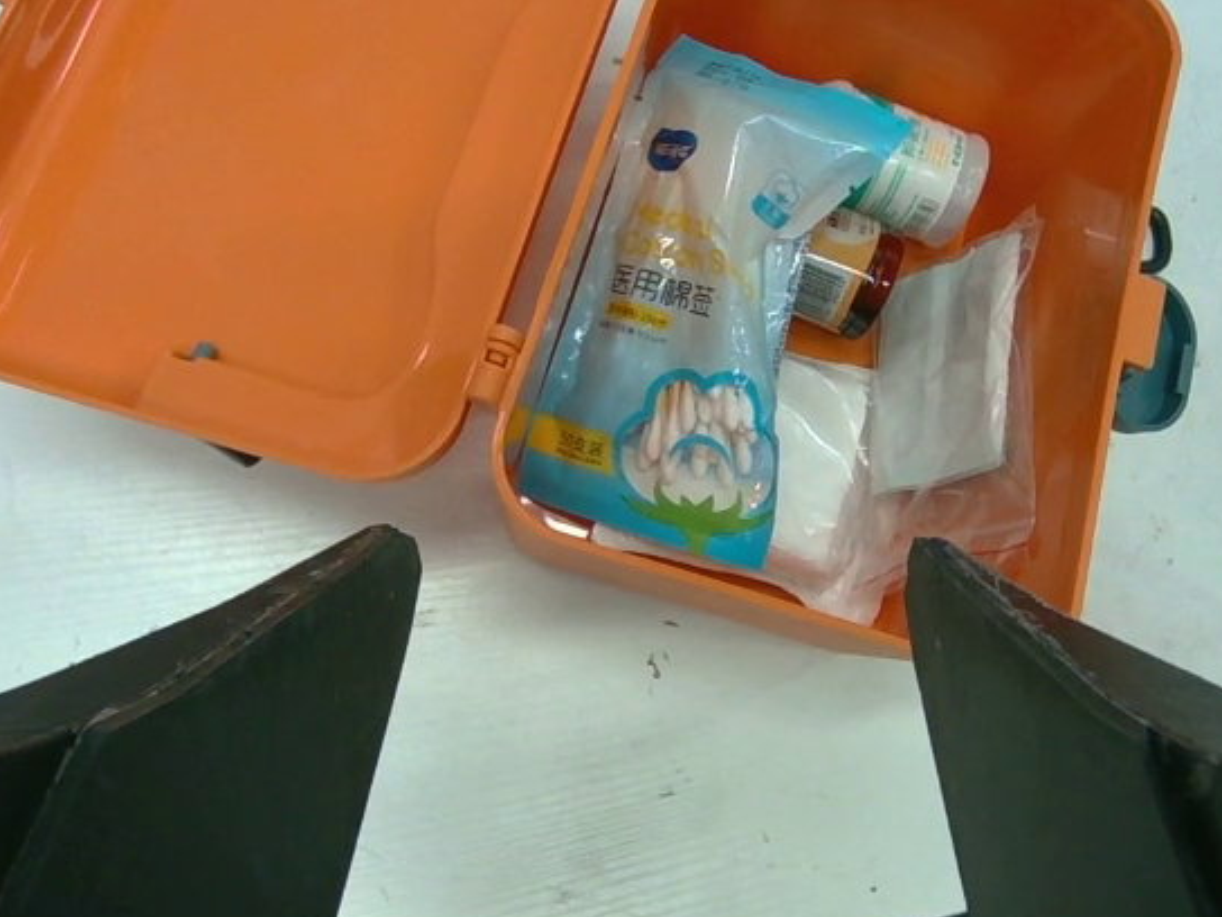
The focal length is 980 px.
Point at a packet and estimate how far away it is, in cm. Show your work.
Pixel: (751, 147)
Edge pixels: (631, 532), (782, 78)
Apparent size = √((782 − 631)² + (532 − 78)²) = 478 px
Real size ≈ 15.8 cm
Distance from the camera = focal length × real size / apparent size = 980 × 15.8 / 478 = 32.4 cm
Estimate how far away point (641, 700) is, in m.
0.34
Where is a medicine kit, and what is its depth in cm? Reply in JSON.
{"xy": [201, 239], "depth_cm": 26.2}
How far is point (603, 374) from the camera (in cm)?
32.8
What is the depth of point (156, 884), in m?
0.08
